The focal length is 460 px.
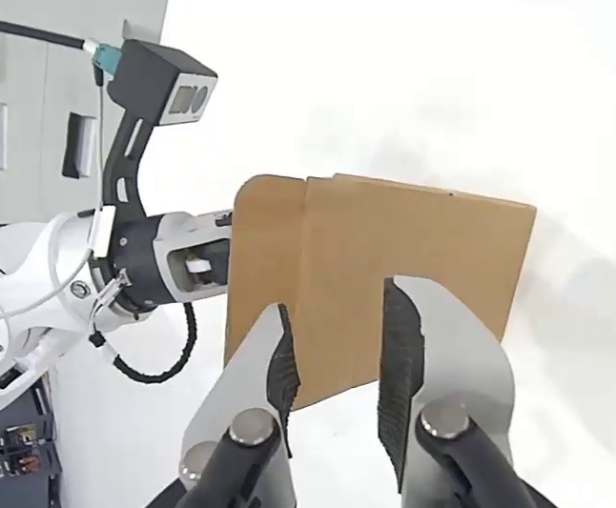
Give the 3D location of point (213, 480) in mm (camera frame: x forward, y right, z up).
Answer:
(73, -16, -37)

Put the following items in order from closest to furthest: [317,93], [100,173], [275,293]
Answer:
[275,293]
[317,93]
[100,173]

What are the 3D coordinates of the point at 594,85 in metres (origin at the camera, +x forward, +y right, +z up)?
(0.215, 0.139, 0.085)

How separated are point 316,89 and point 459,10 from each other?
140 millimetres

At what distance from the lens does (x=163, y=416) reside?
2.168 m

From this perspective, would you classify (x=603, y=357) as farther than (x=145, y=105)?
No

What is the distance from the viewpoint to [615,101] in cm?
20.7

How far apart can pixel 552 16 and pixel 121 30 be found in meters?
0.757

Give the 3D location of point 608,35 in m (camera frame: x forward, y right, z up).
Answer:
(0.210, 0.143, 0.107)

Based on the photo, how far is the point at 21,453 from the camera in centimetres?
403.0

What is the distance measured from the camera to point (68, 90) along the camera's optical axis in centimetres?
83.3

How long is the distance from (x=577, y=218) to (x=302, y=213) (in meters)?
0.154

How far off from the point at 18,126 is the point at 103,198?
65.2cm

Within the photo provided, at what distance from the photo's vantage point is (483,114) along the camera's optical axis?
0.876 feet

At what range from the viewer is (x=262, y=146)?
1.485 ft

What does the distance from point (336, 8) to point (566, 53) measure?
197 mm

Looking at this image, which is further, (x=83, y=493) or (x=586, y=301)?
(x=83, y=493)

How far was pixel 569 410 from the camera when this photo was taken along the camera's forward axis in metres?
0.220

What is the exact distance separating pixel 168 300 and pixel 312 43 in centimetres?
23.8

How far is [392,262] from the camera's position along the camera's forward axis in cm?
18.0

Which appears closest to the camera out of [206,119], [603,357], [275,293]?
[275,293]

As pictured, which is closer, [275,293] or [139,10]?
[275,293]

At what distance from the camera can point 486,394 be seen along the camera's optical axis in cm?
8.5
